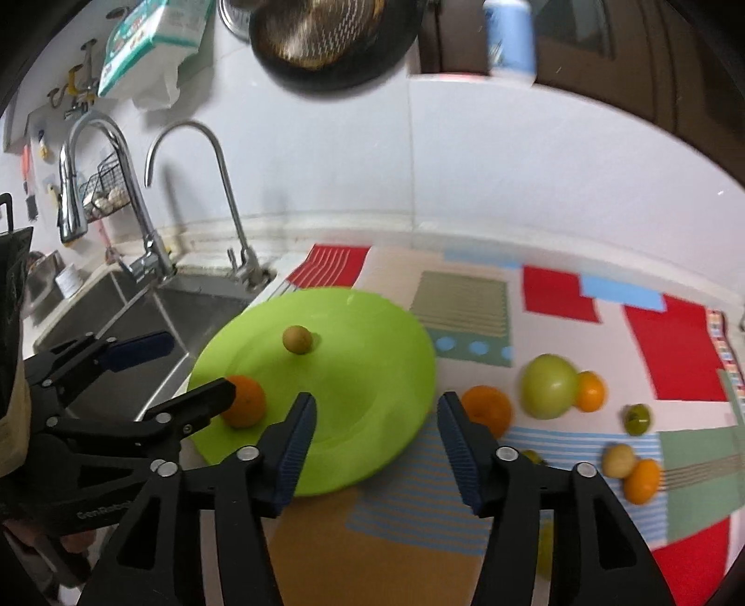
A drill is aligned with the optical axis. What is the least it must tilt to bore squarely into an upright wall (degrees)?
about 37°
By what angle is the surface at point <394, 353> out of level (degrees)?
about 18°
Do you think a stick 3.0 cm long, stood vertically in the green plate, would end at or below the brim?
no
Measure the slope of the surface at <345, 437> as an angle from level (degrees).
about 23°
